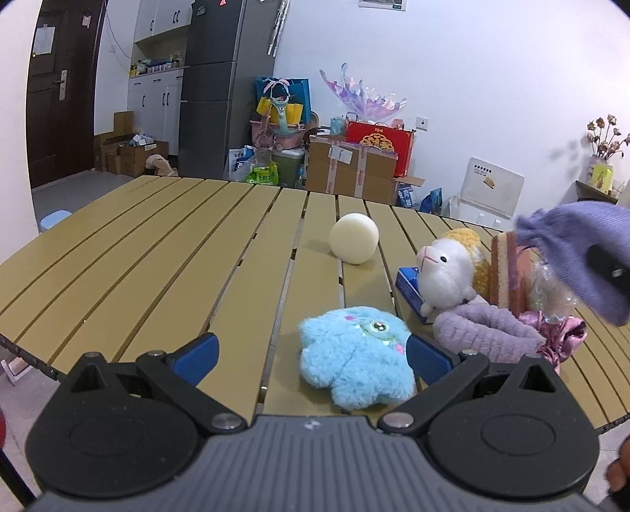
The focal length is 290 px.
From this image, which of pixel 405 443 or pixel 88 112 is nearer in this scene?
pixel 405 443

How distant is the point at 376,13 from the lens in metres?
1.560

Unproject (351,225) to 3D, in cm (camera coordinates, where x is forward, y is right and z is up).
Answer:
(35.8, 4.5, 4.7)

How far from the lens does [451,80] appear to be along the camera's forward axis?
62.94 inches

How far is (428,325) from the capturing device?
0.279 meters

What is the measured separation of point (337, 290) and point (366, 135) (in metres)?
1.533

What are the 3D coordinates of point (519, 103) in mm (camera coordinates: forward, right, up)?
(1443, 1431, 1110)

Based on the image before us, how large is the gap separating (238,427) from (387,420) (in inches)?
1.34

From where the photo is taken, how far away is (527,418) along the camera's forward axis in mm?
48

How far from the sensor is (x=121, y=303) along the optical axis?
0.239 m

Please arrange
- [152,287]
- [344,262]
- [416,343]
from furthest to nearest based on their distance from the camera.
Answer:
[344,262], [152,287], [416,343]

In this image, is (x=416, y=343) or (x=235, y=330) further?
(x=235, y=330)

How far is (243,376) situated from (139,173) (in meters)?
2.714

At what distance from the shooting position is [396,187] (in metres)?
1.649

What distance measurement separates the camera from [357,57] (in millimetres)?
1785

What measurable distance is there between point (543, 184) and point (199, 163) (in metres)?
2.596

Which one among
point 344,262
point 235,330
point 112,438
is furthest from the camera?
point 344,262

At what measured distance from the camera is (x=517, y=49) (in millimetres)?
1259

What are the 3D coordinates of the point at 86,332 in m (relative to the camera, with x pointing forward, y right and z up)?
(0.197, -0.201, -0.061)

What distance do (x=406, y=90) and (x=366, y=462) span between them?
2233mm

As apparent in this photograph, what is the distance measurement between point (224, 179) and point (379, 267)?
1.874 metres

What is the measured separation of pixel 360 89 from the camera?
1865mm

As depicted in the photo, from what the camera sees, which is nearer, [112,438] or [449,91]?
[112,438]
